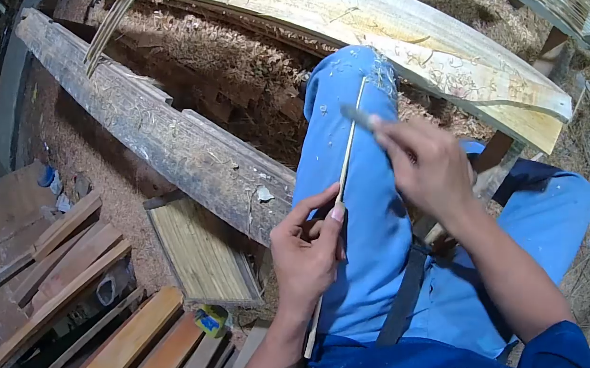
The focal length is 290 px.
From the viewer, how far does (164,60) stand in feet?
3.14

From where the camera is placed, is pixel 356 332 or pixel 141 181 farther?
pixel 141 181

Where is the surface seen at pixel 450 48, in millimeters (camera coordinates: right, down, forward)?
(223, -203, 350)

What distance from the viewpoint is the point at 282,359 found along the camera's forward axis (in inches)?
12.16

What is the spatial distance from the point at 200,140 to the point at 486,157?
0.56m

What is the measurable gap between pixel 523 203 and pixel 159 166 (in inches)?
29.14

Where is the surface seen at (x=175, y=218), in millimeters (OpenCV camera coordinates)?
(-395, 113, 891)

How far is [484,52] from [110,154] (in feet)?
5.46

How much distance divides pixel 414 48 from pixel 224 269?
2.593 ft

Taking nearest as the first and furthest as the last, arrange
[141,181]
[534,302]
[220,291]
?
[534,302] → [220,291] → [141,181]

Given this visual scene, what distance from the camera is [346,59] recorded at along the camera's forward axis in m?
0.34

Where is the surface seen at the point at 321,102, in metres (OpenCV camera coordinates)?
(0.032, -0.102, 0.355)

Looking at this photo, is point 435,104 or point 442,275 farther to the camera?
point 435,104

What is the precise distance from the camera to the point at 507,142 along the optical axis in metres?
0.43

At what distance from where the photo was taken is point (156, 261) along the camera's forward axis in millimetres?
1323

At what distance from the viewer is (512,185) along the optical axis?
474 millimetres

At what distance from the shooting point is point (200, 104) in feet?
3.20

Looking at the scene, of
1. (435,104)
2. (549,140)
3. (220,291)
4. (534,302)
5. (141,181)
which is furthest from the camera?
(141,181)

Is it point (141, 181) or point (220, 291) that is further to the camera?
point (141, 181)

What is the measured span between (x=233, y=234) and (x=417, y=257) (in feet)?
1.88

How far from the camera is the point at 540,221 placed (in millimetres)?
364

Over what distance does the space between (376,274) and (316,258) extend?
0.319 ft

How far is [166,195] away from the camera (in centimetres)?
86.9
